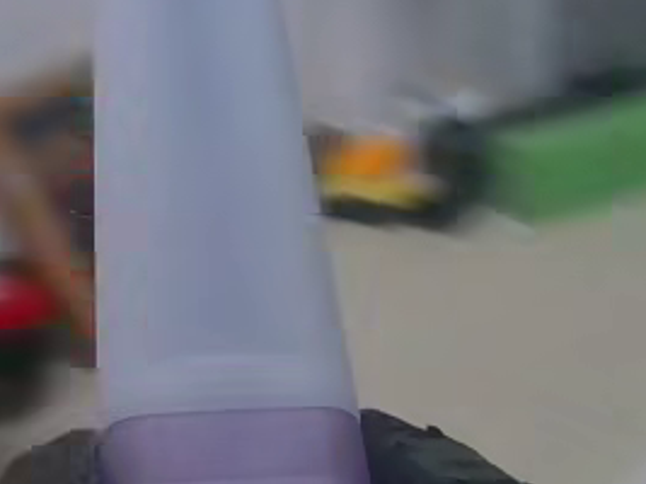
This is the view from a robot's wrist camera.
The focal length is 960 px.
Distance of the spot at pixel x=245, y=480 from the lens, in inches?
About 3.4 inches
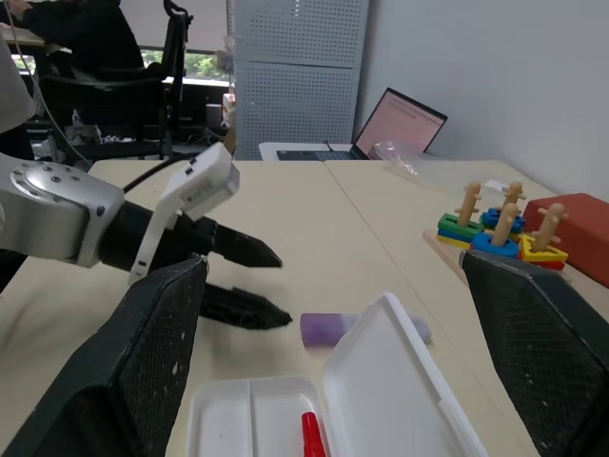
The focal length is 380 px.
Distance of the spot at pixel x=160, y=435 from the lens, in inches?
About 2.7 inches
